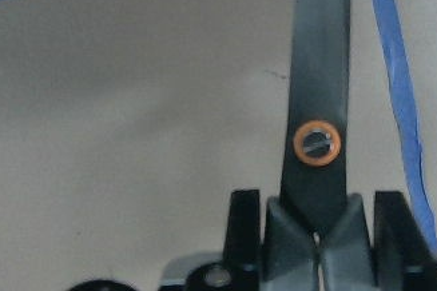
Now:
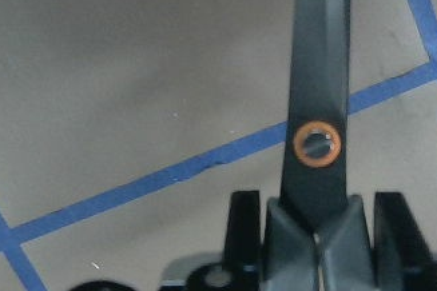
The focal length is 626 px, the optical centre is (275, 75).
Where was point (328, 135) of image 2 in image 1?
moved
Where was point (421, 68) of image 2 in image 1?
out of view
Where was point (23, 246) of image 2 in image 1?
out of view
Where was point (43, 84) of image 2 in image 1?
out of view
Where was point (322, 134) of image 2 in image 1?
moved
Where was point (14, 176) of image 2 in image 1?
out of view
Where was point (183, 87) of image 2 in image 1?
out of view
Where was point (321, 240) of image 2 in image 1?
moved
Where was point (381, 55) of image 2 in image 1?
out of view
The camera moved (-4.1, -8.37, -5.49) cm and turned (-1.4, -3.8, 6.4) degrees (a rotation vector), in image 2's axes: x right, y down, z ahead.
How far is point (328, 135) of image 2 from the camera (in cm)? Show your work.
In image 1: it moved, so can't triangulate
Depth ≈ 14.3 cm
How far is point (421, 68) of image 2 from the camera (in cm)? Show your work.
In image 1: out of view, so can't triangulate
Depth ≈ 31.1 cm
